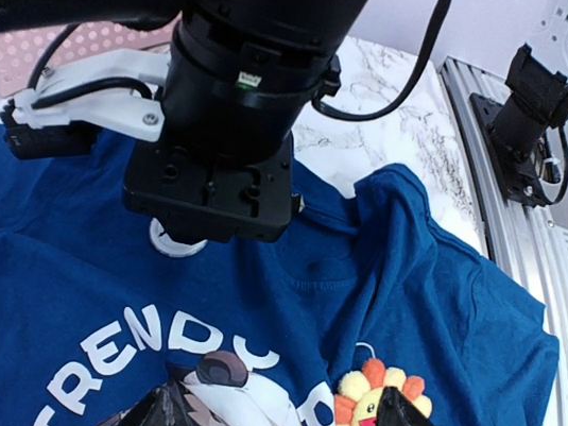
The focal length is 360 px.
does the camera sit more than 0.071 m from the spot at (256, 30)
yep
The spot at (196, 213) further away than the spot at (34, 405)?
nope
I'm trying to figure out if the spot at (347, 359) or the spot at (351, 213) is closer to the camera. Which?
the spot at (347, 359)
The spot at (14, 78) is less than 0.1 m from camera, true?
nope
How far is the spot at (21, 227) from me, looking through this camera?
0.217 m
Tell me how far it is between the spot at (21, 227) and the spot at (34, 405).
0.128 m
